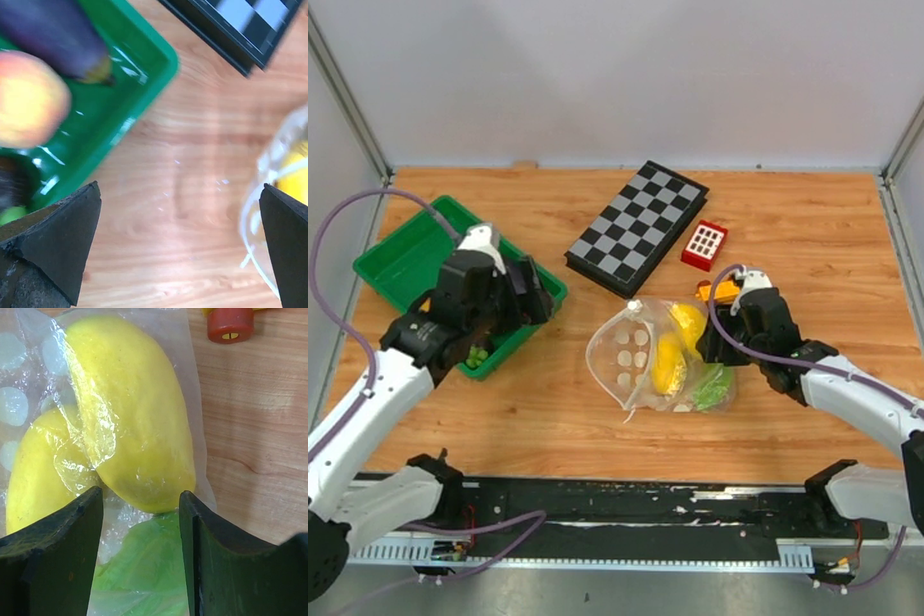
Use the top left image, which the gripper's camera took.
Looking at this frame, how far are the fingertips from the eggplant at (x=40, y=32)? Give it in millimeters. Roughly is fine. ~172 mm
